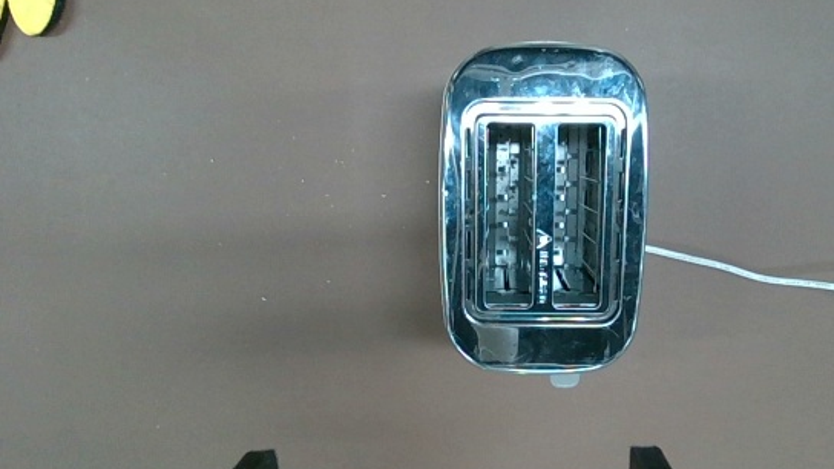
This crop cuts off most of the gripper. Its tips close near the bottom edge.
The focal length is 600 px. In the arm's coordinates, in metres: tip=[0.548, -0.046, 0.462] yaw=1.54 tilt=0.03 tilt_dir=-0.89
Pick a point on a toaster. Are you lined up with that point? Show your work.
Toaster: at (548, 229)
Going straight down, the gripper lands at: (486, 269)
Error right in the picture ≈ 0.046 m
Error up in the picture ≈ 0.030 m
Picture right, in the arm's axes = (cos(yaw), sin(yaw)) = (cos(1.54), sin(1.54)) = (0.031, 1.000)
Picture up, in the arm's axes = (-sin(yaw), cos(yaw)) = (-1.000, 0.031)
Move = error right × picture right + error up × picture up = 0.046 × (0.031, 1.000) + 0.030 × (-1.000, 0.031) = (-0.029, 0.047) m
Target = tip + move = (0.548, -0.046) + (-0.029, 0.047) = (0.519, 0.001) m
Distance to move = √((-0.029)² + 0.047²) = 0.055 m
Lined up (within 0.02 m)? 0.055 ≥ 0.02, so no
